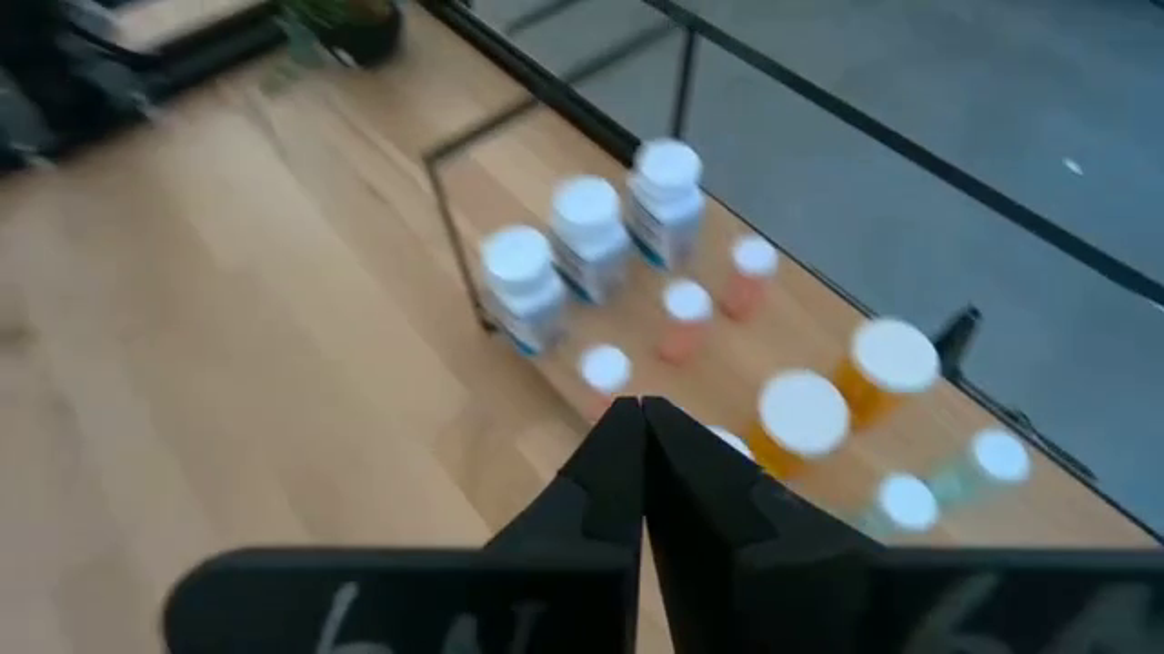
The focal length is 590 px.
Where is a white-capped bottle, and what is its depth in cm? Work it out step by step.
Pixel: (592, 242)
Edges: (586, 176), (594, 301)
Apparent span = √((594 - 586)² + (301 - 176)²) = 125 px
True span ≈ 8.4 cm
Distance = focal length · true span / apparent span = 590 · 8.4 / 125 = 39.6 cm
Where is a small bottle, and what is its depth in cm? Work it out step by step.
Pixel: (668, 202)
Edges: (666, 140), (666, 267)
Apparent span = 267 - 140 = 127 px
True span ≈ 8.8 cm
Distance = focal length · true span / apparent span = 590 · 8.8 / 127 = 40.9 cm
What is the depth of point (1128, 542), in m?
0.330
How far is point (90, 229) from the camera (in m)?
0.530
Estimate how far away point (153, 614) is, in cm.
36.6
